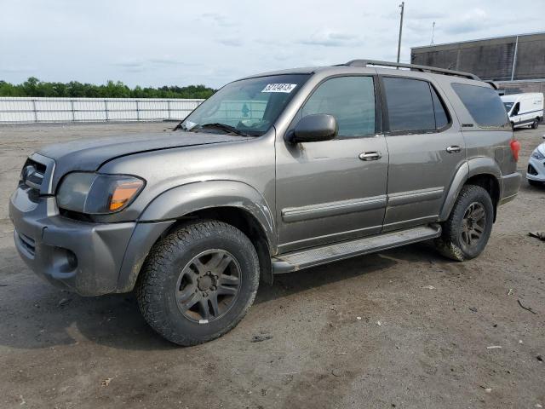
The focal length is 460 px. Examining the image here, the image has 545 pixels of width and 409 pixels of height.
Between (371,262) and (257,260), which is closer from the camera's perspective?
(257,260)

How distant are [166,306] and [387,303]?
1848mm

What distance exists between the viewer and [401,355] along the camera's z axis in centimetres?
297

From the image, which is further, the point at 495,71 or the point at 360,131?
the point at 495,71

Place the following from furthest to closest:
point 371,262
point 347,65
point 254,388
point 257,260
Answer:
point 371,262 > point 347,65 > point 257,260 > point 254,388

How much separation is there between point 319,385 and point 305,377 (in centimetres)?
11

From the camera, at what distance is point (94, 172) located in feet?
8.86

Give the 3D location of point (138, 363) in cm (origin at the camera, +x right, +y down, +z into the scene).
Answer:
(-83, 98, 285)

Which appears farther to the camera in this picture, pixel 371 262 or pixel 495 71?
pixel 495 71

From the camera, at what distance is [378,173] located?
3.77 meters

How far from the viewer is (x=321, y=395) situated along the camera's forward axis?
2.55m

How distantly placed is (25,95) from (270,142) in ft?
182

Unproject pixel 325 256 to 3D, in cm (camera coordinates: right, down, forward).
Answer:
(41, 39, 352)

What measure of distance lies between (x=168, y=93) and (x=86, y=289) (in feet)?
176

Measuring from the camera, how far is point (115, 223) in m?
2.65

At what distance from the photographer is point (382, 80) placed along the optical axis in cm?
399

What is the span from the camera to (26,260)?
2977 mm

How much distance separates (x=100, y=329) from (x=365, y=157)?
2.37 metres

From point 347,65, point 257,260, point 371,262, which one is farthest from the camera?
point 371,262

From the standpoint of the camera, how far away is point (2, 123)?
94.6 feet

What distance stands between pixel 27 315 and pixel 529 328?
12.2ft

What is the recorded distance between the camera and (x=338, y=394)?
8.45 ft

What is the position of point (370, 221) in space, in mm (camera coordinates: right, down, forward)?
(821, 147, 3877)
